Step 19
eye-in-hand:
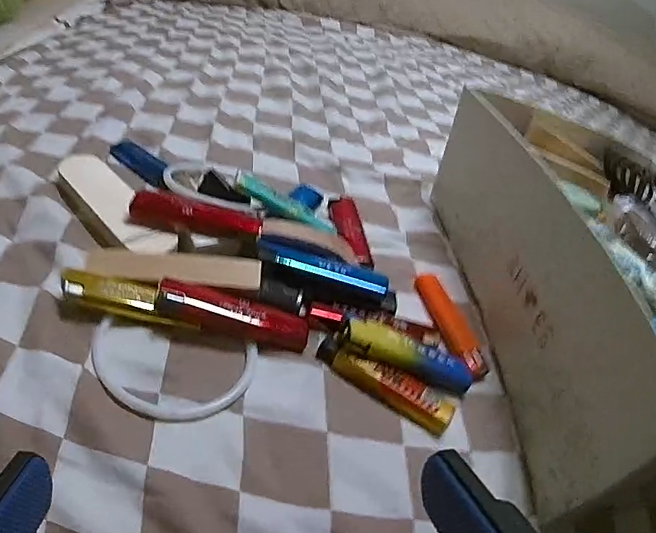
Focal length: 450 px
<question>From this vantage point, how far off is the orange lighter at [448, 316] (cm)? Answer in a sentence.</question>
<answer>The z-distance from the camera to the orange lighter at [448, 316] is 27.7 cm.</answer>
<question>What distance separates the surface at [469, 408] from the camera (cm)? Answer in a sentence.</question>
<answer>Seen from the camera, the surface at [469, 408] lies at a depth of 23.4 cm.</answer>
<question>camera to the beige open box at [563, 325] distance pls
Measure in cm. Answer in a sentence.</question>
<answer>Relative to the camera, the beige open box at [563, 325] sits at a depth of 21.4 cm.</answer>
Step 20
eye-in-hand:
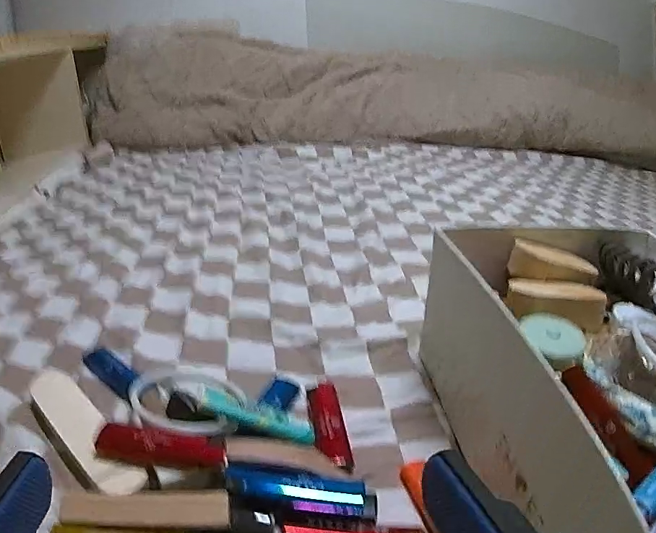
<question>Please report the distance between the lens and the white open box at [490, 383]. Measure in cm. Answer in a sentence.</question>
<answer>The camera is separated from the white open box at [490, 383] by 24.6 cm.</answer>
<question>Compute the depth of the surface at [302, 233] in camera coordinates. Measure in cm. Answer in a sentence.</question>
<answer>Seen from the camera, the surface at [302, 233] lies at a depth of 58.3 cm.</answer>
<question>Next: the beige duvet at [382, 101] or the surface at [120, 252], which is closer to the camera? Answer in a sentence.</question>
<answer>Between the beige duvet at [382, 101] and the surface at [120, 252], the one more in the foreground is the surface at [120, 252].</answer>
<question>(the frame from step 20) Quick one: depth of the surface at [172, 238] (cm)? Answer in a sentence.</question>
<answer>Measured from the camera, the surface at [172, 238] is 54.3 cm away.</answer>
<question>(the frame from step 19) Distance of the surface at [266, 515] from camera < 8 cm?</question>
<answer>nope</answer>
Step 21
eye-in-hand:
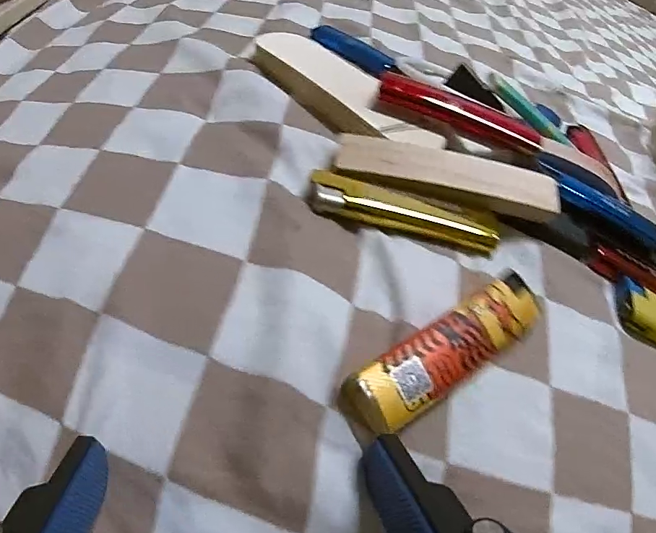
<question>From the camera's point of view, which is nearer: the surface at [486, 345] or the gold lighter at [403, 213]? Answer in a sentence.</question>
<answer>Of the surface at [486, 345] and the gold lighter at [403, 213], the one in front from the camera's view is the surface at [486, 345].</answer>
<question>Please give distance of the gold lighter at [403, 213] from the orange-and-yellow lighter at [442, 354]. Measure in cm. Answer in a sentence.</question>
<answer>The 3D distance between the gold lighter at [403, 213] and the orange-and-yellow lighter at [442, 354] comes to 6.0 cm.</answer>
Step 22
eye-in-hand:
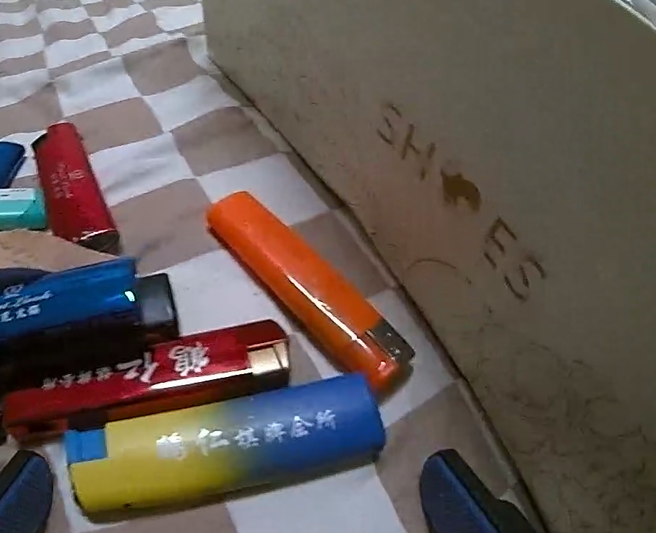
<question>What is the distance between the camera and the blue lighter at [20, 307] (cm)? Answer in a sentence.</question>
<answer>From where the picture was taken, the blue lighter at [20, 307] is about 9.7 cm away.</answer>
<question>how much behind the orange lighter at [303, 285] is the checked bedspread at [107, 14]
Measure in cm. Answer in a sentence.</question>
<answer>The front-to-back separation from the orange lighter at [303, 285] back to the checked bedspread at [107, 14] is 12.9 cm.</answer>
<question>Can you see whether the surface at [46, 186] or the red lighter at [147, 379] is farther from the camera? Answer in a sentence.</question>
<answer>Checking the surface at [46, 186] against the red lighter at [147, 379], the farther from the camera turns out to be the surface at [46, 186].</answer>
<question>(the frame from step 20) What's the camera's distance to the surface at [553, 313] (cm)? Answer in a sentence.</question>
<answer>The range from the camera to the surface at [553, 313] is 28.5 cm.</answer>
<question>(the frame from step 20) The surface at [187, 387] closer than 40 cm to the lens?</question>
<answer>yep</answer>
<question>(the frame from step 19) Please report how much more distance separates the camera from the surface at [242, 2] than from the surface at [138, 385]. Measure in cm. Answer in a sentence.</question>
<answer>Seen from the camera, the surface at [242, 2] lies further off than the surface at [138, 385] by about 67.4 cm.</answer>
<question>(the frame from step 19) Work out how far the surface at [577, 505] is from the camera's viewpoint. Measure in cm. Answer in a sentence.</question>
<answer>The distance between the lens and the surface at [577, 505] is 17.3 cm.</answer>
